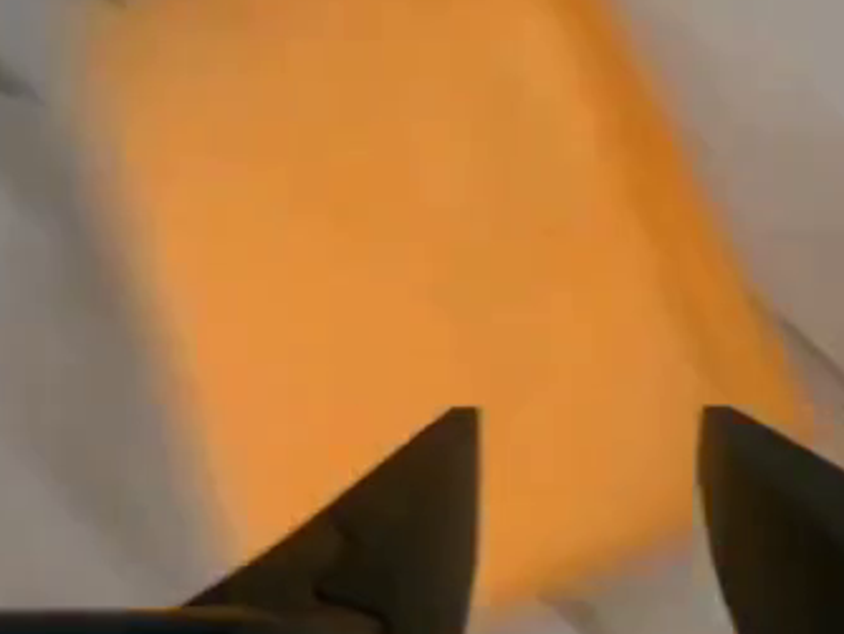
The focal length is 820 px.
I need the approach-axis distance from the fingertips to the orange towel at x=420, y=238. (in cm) Moving straight along its axis, the tool tip reaches the level of the orange towel at x=420, y=238 after 12.0 centimetres.
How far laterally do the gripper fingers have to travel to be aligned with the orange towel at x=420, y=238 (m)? The off-center distance of the orange towel at x=420, y=238 from the gripper centerline is 0.040 metres left.
